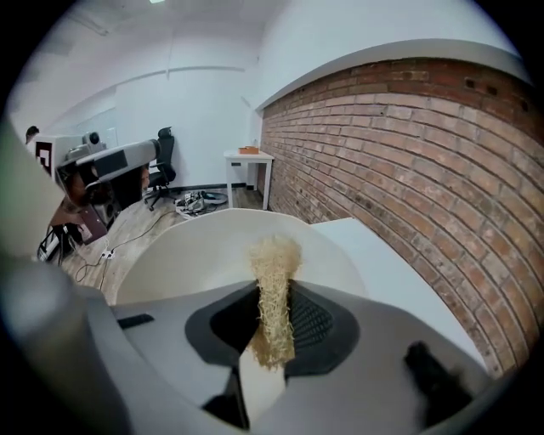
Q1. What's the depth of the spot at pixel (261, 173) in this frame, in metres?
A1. 2.194 m

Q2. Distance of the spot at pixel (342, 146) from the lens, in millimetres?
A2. 607 mm

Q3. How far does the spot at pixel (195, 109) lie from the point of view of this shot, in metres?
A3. 1.517 m

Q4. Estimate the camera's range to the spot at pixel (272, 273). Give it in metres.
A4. 0.096 m

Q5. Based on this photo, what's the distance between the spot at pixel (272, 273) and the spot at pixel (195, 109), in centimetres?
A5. 260.4 cm

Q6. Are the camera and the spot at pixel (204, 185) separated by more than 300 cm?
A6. no

